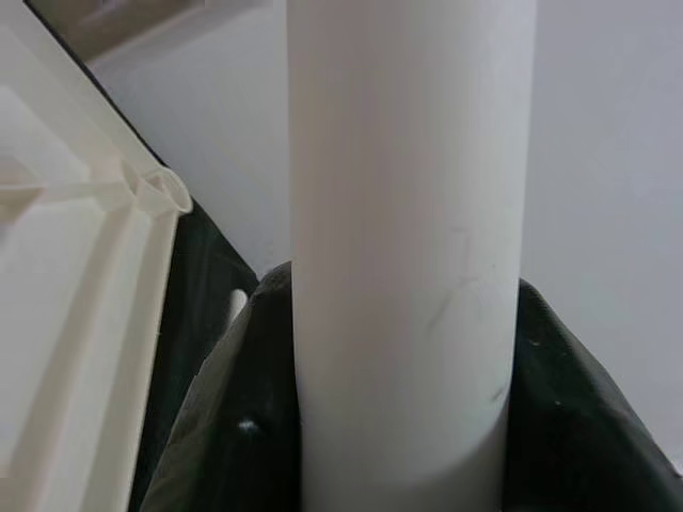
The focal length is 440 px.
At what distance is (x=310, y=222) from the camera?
0.06 meters

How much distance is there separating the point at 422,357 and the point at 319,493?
0.083ft

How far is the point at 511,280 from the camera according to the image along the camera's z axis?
0.198ft

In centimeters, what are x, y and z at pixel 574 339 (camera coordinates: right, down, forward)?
(3.4, 1.3, 6.4)

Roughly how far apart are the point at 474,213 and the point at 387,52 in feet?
0.07

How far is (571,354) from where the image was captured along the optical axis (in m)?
0.06

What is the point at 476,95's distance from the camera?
5.4 centimetres

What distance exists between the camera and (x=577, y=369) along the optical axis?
5.7cm

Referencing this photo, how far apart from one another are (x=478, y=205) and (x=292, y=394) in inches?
1.42

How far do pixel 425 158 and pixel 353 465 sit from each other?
0.04 m

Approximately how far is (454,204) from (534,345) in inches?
0.95

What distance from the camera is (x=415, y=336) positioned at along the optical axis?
5.5cm

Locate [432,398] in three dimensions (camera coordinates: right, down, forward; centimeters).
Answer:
(1.1, 1.9, 5.6)

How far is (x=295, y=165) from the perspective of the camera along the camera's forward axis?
62 mm

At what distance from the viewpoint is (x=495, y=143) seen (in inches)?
2.22

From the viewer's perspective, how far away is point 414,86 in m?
0.05

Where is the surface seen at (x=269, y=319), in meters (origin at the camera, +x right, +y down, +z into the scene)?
(-0.012, 0.010, 0.067)
